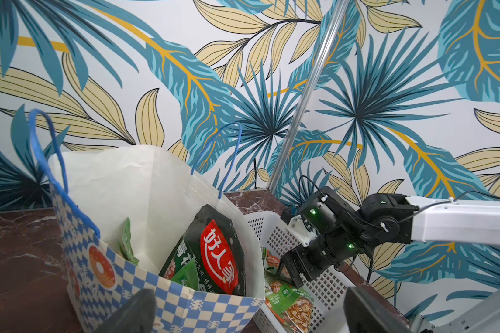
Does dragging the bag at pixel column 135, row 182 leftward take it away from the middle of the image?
yes
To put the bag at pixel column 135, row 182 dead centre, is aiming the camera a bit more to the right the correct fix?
no
